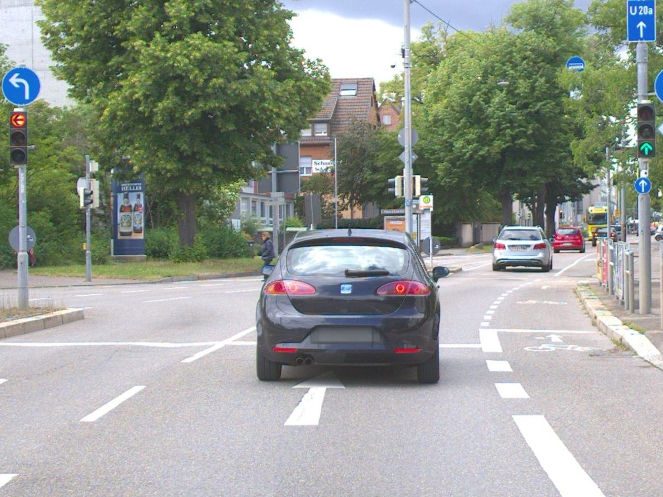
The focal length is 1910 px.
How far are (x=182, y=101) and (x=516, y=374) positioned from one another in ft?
151

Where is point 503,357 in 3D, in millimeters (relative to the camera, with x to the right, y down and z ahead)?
(1970, 1237, 21769)

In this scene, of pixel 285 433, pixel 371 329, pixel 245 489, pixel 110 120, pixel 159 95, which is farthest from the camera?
pixel 110 120

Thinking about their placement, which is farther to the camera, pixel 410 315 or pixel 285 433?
pixel 410 315

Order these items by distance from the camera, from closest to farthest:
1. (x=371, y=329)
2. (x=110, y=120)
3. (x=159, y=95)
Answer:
1. (x=371, y=329)
2. (x=159, y=95)
3. (x=110, y=120)

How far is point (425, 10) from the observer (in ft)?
182

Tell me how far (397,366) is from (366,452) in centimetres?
414

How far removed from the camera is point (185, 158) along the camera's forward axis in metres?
65.8

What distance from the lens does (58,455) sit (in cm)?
1254

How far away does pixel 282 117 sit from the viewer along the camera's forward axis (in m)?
66.7

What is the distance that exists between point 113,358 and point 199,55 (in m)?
43.9

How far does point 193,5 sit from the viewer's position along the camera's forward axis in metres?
65.3

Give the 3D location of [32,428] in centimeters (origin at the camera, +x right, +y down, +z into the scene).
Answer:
(-224, 135, 1436)

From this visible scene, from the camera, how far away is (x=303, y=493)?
10960 mm

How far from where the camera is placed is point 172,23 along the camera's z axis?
65820 millimetres

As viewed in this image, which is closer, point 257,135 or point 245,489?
point 245,489

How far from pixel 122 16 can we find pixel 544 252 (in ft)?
59.3

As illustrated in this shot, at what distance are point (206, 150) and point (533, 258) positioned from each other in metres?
12.6

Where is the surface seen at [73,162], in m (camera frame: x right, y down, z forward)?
(-9.81, -3.25, 72.83)

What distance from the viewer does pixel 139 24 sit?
6713cm

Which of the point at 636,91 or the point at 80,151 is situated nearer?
the point at 636,91

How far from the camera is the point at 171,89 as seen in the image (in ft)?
214

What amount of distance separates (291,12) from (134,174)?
825cm
